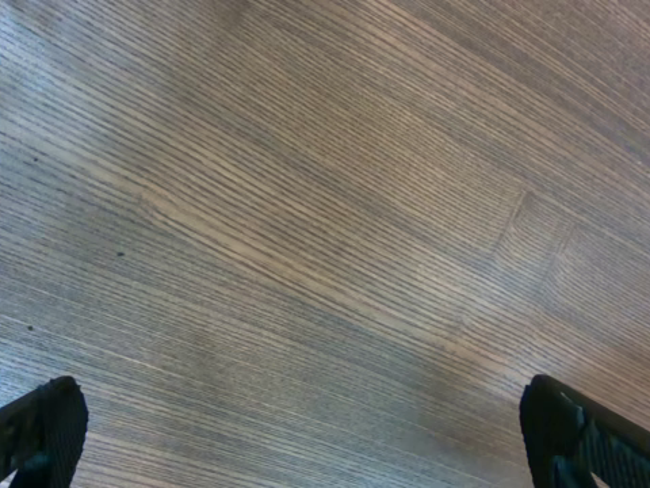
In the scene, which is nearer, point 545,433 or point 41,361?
point 545,433

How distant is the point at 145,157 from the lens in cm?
18.0

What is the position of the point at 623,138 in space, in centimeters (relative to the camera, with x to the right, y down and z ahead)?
(16.5, -5.8, 24.9)

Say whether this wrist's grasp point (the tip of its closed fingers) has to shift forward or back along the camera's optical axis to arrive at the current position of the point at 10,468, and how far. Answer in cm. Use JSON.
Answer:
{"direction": "back", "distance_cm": 2.5}

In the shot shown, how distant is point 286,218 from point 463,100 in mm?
106

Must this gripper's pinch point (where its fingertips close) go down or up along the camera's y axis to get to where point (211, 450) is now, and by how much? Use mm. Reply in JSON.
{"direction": "down", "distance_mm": 60}

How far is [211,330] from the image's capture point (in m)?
0.19

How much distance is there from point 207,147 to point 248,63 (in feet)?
0.13

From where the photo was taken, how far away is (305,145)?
0.652 feet

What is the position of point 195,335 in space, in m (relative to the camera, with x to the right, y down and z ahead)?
(-0.057, 0.040, 0.191)

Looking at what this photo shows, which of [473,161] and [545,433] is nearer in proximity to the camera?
[545,433]

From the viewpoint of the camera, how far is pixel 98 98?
0.17 meters

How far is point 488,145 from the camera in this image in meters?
0.23

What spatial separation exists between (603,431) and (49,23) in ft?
0.70

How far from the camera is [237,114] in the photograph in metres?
0.19

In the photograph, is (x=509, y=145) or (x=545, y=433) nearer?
(x=545, y=433)

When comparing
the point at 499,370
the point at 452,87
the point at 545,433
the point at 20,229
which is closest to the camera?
the point at 545,433

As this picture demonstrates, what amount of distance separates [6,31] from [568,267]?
0.28 meters

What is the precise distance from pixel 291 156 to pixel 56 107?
9.7cm

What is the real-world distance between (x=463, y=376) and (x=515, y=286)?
54 millimetres

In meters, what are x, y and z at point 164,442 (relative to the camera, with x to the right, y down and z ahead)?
(-0.071, 0.088, 0.191)

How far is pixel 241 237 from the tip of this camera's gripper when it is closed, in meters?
0.11

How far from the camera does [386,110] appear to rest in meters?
0.21

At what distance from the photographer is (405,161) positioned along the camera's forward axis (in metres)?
0.21

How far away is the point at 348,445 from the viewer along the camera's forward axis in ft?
0.71

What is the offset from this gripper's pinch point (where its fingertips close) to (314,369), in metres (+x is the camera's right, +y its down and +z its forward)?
(0.000, 0.025, 0.113)

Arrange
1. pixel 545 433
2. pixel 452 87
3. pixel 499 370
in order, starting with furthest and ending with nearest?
pixel 499 370, pixel 452 87, pixel 545 433
